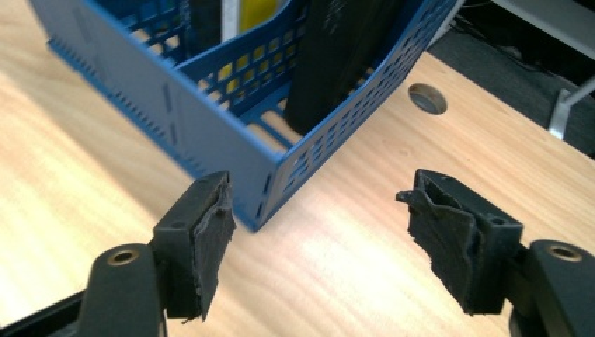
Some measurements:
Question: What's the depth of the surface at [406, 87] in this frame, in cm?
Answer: Roughly 35.5 centimetres.

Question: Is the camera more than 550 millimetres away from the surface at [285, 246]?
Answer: No.

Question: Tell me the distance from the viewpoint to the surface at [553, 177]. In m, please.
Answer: Roughly 0.333 metres.

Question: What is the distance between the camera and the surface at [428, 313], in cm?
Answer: Roughly 22.3 centimetres.

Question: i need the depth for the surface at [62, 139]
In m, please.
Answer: Roughly 0.229 metres.

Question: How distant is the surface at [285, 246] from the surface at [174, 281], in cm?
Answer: Roughly 16.1 centimetres.

